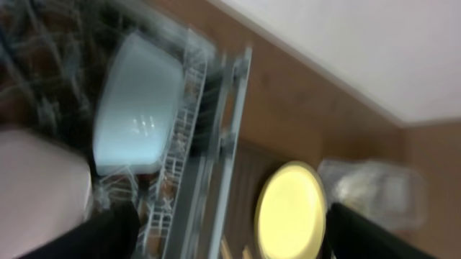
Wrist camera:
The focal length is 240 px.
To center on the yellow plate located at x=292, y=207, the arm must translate right.
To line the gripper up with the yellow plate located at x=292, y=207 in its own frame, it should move 11 cm to the right and 25 cm down.
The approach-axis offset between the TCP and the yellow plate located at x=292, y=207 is 26 cm.
